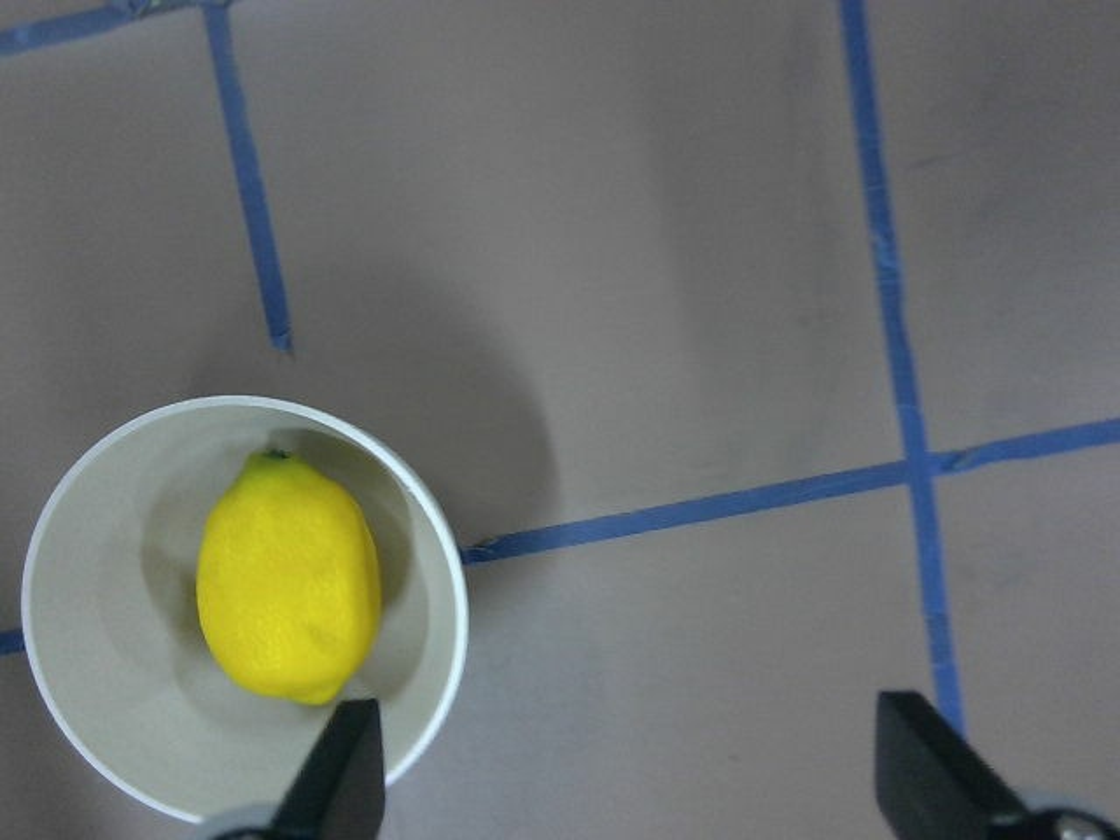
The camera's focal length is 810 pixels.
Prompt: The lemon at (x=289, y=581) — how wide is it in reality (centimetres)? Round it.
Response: Roughly 6 cm

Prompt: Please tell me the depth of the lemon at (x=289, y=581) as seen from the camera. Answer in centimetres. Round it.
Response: Roughly 28 cm

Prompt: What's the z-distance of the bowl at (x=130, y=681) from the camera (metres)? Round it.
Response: Roughly 0.30 m

